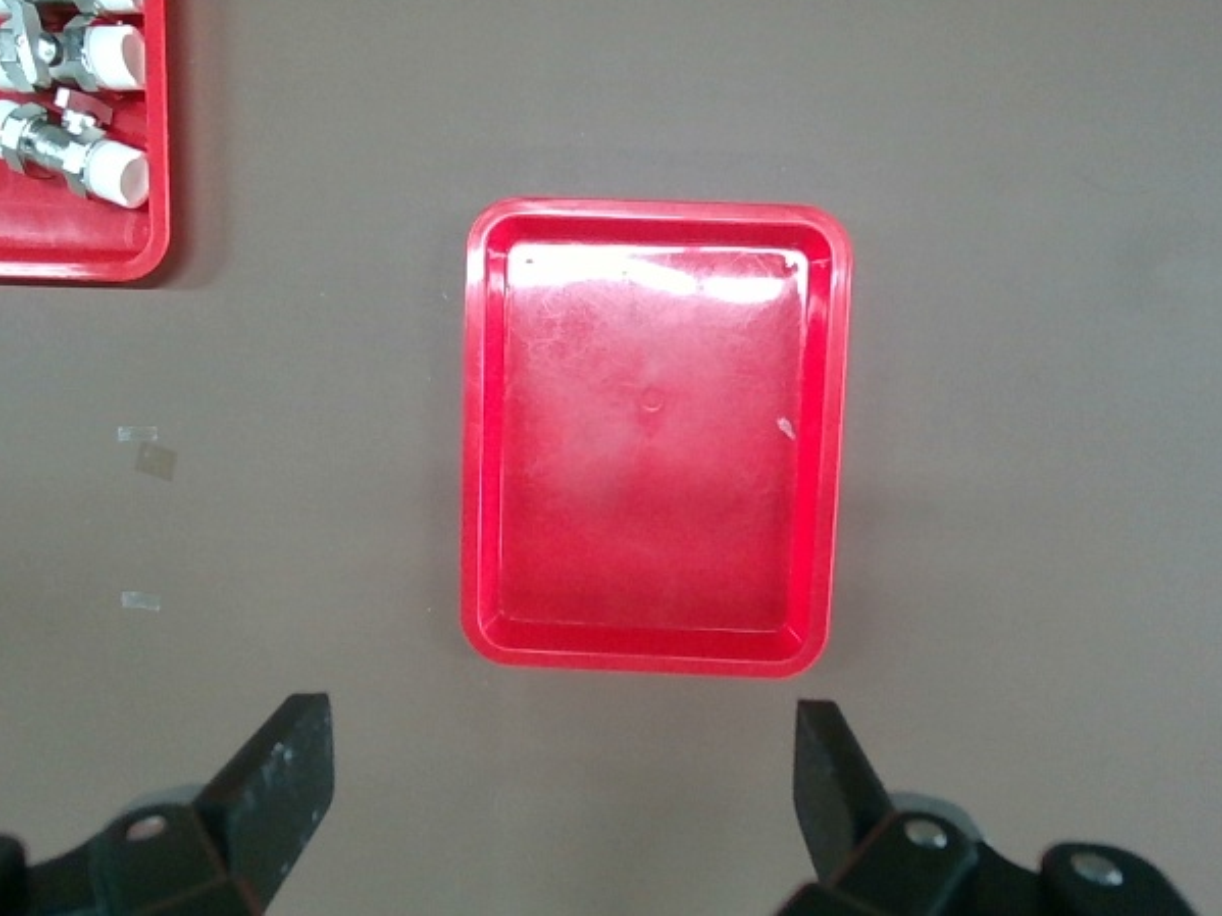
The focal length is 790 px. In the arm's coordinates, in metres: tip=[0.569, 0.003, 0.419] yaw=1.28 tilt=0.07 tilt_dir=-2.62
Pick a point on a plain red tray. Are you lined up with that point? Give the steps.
Plain red tray: pixel (655, 343)
Spot straight below the gripper: (632, 470)
Offset right in the picture ≈ 0.018 m
Offset up in the picture ≈ 0.093 m
Picture right, in the arm's axes = (cos(yaw), sin(yaw)) = (cos(1.28), sin(1.28)) = (0.287, 0.958)
Picture up, in the arm's axes = (-sin(yaw), cos(yaw)) = (-0.958, 0.287)
Move = offset right × picture right + offset up × picture up = 0.018 × (0.287, 0.958) + 0.093 × (-0.958, 0.287) = (-0.084, 0.044) m
Target = tip + move = (0.569, 0.003) + (-0.084, 0.044) = (0.485, 0.047) m
Length of the move = √((-0.084)² + 0.044²) = 0.095 m
Lined up (within 0.02 m)? 0.095 ≥ 0.02, so no
